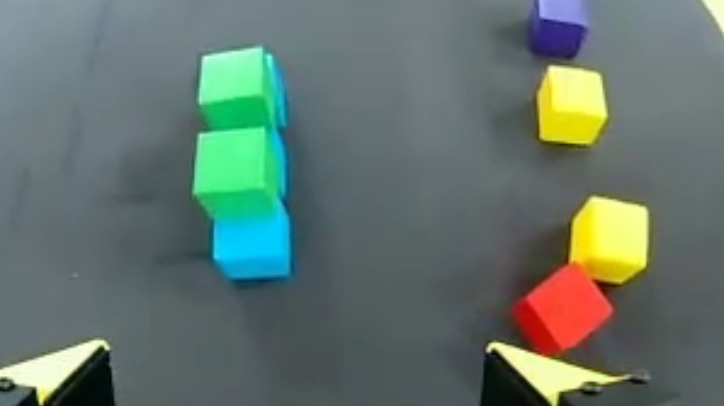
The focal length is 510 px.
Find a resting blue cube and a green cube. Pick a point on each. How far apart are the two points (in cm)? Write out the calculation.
Resting blue cube: at (253, 249), depth ≈ 22.4 cm
Green cube: at (236, 176), depth ≈ 20.8 cm
Difference in the image plane ≈ 3.3 cm
Depth difference = 22.4 - 20.8 = 1.6 cm
Straight-line distance = √(difference in the image plane² + depth difference²) = √(3.3² + 1.6²) = 3.7 cm
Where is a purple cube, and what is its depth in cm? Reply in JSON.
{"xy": [555, 30], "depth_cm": 26.5}
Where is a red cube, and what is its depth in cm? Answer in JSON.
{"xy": [567, 305], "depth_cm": 18.7}
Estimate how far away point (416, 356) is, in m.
0.217
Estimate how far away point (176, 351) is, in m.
0.235
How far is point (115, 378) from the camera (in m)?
0.231
